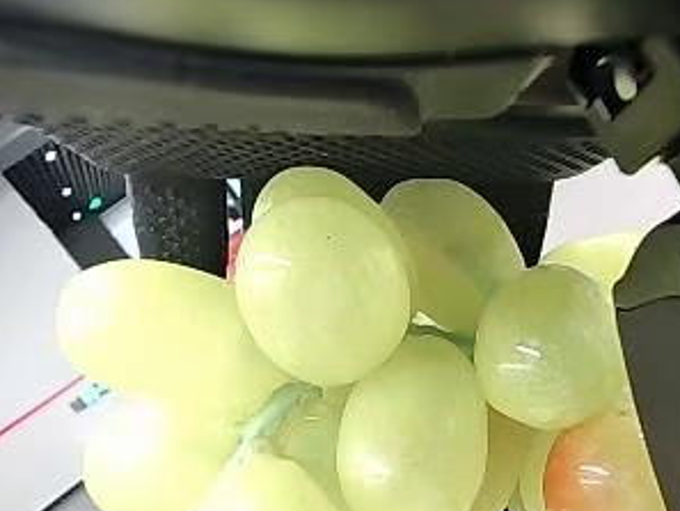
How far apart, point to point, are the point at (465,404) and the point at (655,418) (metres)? Straight line: 0.024 m.
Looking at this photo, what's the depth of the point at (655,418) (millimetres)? Depth: 75 mm.
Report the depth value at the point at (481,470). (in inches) Close to 3.7 in.
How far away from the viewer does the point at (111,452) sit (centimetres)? The depth is 10.2 cm.
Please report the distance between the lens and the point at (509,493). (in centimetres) About 9.9 cm from the camera.
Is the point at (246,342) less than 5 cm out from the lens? no
